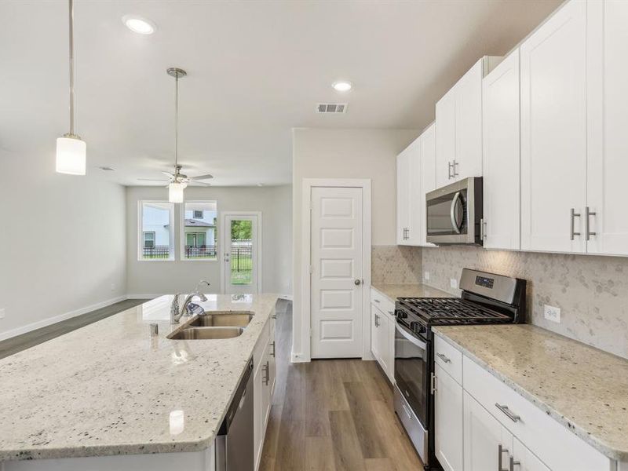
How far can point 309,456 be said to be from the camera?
2274 mm

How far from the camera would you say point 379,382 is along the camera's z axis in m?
3.36

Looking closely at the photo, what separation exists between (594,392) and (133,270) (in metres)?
8.82

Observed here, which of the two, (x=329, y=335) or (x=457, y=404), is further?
(x=329, y=335)

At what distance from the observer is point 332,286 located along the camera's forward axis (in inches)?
156

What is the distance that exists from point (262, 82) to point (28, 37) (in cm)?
151

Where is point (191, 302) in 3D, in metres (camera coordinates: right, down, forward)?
(-0.97, 0.54, 2.73)

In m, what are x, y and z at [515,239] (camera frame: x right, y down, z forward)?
(1.06, 0.02, 1.73)

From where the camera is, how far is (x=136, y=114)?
3600 millimetres

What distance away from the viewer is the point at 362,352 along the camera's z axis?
398 cm

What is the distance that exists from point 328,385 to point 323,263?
4.33 feet

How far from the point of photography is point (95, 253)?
7018 millimetres

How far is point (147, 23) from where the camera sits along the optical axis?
2055 millimetres

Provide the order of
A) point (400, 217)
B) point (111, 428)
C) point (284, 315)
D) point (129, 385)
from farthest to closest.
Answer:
point (284, 315)
point (400, 217)
point (129, 385)
point (111, 428)

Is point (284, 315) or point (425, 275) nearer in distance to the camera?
point (425, 275)

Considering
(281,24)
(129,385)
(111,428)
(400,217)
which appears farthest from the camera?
(400,217)

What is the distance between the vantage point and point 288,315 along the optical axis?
6.64m

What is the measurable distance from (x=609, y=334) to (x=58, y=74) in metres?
3.97

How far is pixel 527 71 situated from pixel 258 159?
14.4 feet

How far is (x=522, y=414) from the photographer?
4.02 feet

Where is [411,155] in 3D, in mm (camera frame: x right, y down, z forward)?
(1009, -827, 3429)

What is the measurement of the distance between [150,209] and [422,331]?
782 centimetres

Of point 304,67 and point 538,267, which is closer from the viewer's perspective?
point 538,267
